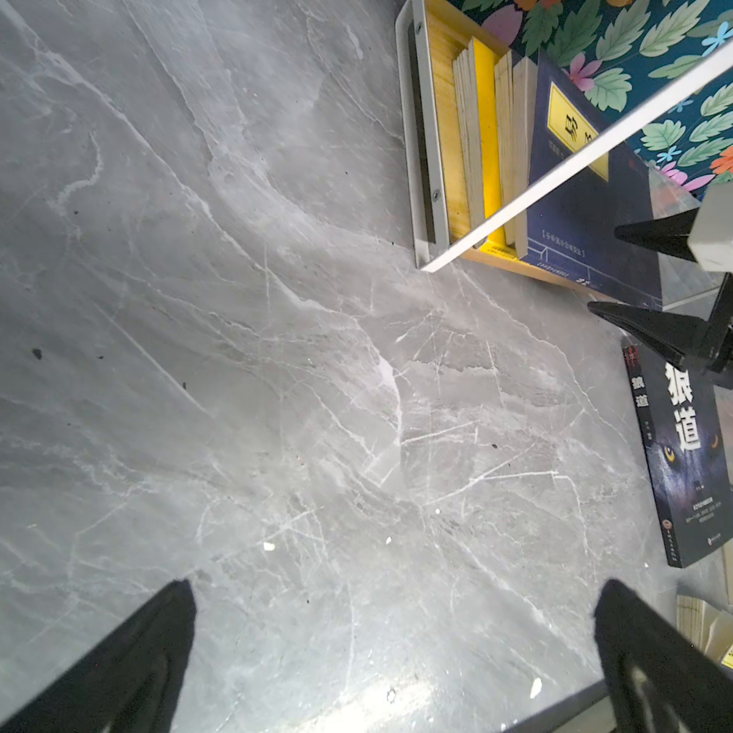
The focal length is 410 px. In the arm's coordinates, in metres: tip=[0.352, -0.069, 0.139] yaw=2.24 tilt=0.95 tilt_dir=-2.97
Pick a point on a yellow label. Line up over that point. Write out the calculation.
Yellow label: at (569, 126)
Where the gripper would land: (246, 566)
Gap right in the image ~ 0.177 m
Gap up in the image ~ 0.272 m
Image right, in the arm's axes = (cos(yaw), sin(yaw)) = (cos(2.24), sin(2.24)) = (-0.620, 0.784)
Image up, in the arm's axes = (-sin(yaw), cos(yaw)) = (-0.784, -0.620)
Move = gap right * image right + gap up * image up = 0.177 * (-0.620, 0.784) + 0.272 * (-0.784, -0.620) = (-0.323, -0.030) m
Goal = tip + move = (0.352, -0.069) + (-0.323, -0.030) = (0.029, -0.099) m
Length of the move = sqrt((-0.323)**2 + (-0.030)**2) = 0.324 m
Lined up already (within 0.02 m)? 0.324 >= 0.02, so no
